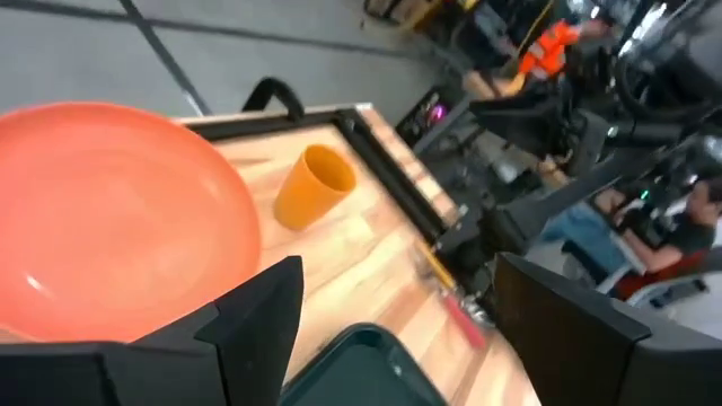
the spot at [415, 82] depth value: 4.04 m
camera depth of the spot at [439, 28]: 4.37 m
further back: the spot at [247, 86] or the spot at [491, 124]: the spot at [247, 86]
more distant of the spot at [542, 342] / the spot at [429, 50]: the spot at [429, 50]
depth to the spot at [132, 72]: 1.64 m
